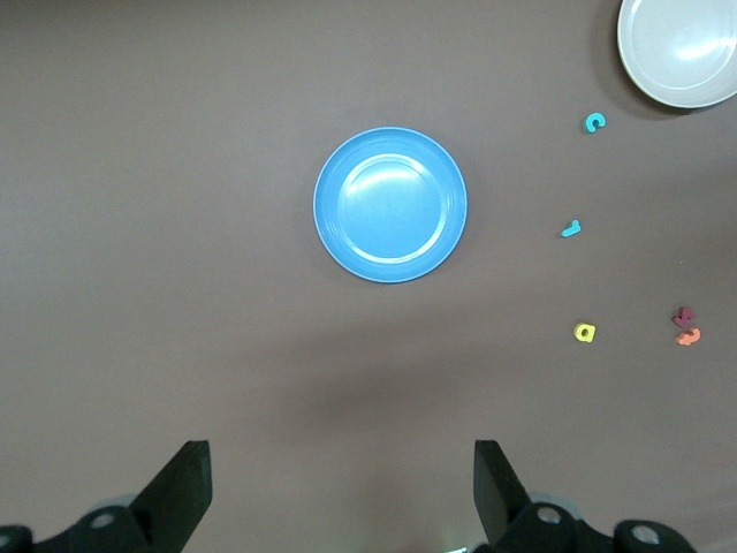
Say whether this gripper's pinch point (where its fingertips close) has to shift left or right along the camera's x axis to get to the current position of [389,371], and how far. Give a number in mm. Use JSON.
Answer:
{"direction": "right", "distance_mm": 35}

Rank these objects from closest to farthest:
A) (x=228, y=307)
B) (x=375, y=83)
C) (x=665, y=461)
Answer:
(x=375, y=83), (x=228, y=307), (x=665, y=461)

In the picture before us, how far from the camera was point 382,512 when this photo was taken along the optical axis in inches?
26.00

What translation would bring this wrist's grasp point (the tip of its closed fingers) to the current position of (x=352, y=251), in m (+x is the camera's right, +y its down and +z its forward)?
(-0.015, -0.102, 0.429)

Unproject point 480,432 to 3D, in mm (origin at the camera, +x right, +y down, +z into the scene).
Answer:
(157, 218, 644)

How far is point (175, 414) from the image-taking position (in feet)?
2.081

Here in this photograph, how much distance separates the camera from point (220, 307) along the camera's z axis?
2.009 ft

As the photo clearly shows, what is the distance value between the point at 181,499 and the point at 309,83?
0.546 metres

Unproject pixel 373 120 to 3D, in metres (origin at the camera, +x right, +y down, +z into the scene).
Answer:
(0.002, -0.209, 0.579)

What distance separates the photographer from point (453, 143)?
0.585 m

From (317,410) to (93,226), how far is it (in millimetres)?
394

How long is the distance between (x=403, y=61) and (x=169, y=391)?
549 mm

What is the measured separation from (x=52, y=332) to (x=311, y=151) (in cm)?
43.8

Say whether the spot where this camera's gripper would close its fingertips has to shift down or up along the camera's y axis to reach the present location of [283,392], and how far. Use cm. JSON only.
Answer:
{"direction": "down", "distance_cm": 9.4}

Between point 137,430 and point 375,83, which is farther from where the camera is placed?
point 137,430

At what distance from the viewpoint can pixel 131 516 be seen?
4.18 inches

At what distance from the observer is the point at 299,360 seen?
2.049 feet

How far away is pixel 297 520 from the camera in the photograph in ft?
2.169

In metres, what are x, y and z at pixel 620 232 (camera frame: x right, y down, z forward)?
(0.338, -0.067, 0.605)

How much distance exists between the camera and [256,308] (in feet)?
2.011

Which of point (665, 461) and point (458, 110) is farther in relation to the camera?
point (665, 461)

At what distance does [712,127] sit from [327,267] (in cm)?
54.4

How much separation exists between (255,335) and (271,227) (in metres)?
0.151

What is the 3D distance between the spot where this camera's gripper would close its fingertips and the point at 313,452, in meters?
0.520

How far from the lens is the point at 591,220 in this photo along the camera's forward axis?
602 mm

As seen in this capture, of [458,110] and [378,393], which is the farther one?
[378,393]

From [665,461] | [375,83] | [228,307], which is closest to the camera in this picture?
[375,83]
